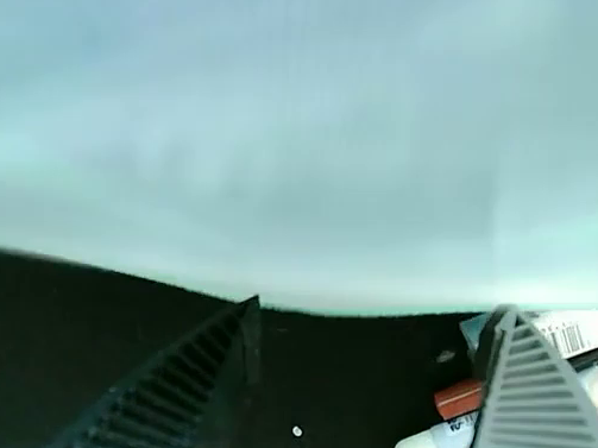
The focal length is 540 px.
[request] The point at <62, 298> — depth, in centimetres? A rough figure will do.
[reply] 17
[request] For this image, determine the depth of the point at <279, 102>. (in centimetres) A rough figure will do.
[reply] 17
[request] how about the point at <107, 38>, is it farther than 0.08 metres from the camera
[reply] yes
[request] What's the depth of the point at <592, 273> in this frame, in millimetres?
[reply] 169
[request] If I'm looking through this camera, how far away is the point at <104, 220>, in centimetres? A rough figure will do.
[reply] 17
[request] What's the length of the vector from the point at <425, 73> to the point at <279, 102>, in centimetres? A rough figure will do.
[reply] 5
